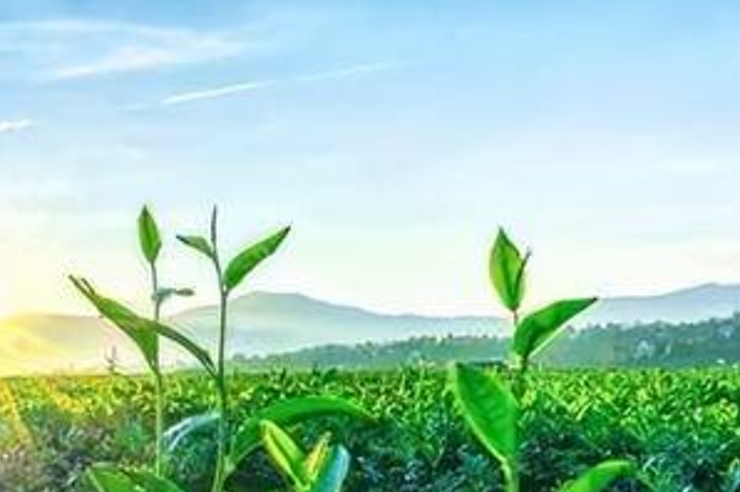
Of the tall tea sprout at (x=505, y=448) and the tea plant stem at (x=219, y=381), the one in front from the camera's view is the tall tea sprout.
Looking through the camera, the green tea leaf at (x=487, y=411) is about 1132 mm away.
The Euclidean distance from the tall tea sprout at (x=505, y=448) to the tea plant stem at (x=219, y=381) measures 256 mm.
